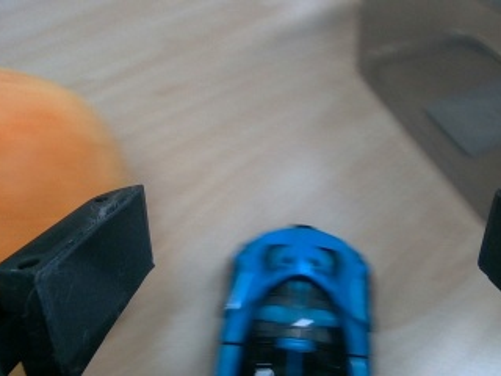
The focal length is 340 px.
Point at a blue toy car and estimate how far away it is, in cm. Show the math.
Pixel: (298, 317)
Endpoints: (227, 300), (368, 300)
Size in the image = 368 - 227 = 141 px
Real size ≈ 6.2 cm
Depth = focal length × real size / size in the image = 340 × 6.2 / 141 = 15.0 cm
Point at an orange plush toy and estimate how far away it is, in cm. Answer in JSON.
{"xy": [38, 160], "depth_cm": 13.2}
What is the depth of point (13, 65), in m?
0.290
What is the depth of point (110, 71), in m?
0.282
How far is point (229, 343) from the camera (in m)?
0.141
